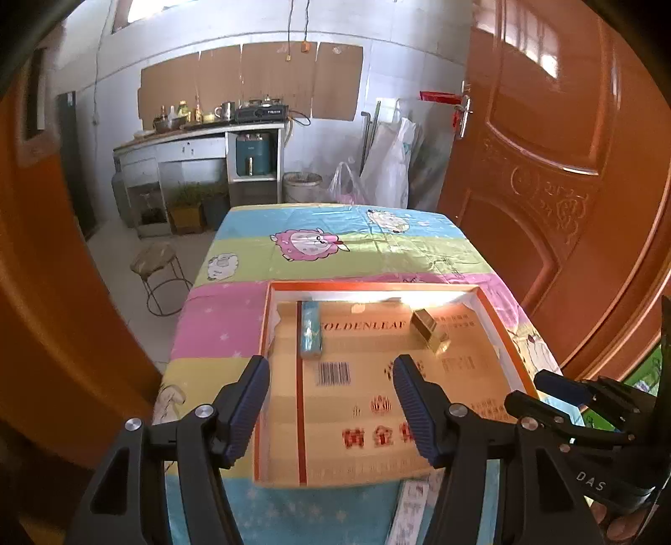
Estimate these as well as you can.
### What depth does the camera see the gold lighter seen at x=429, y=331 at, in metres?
I'd say 0.287 m.

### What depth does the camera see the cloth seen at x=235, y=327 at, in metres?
I'd say 0.291 m.

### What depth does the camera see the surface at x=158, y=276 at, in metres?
I'd say 1.272 m.

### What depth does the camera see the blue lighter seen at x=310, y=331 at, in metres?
I'd say 0.278 m.

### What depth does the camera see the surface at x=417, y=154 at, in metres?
I'd say 1.415 m.

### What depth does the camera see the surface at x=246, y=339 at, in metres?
I'd say 0.281 m.

